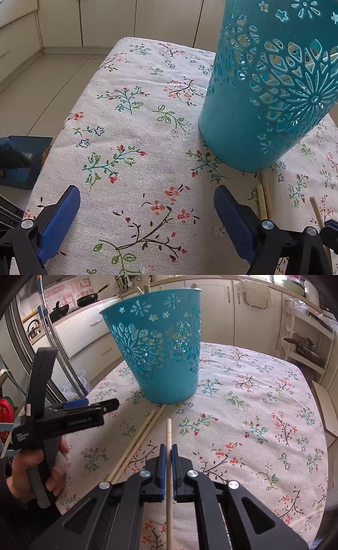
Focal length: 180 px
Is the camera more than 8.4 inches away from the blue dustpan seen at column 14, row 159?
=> Yes
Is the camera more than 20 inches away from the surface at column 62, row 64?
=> Yes
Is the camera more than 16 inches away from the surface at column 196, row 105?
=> No
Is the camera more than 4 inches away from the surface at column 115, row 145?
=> Yes
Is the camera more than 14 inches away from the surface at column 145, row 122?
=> No
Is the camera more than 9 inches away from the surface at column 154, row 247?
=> No
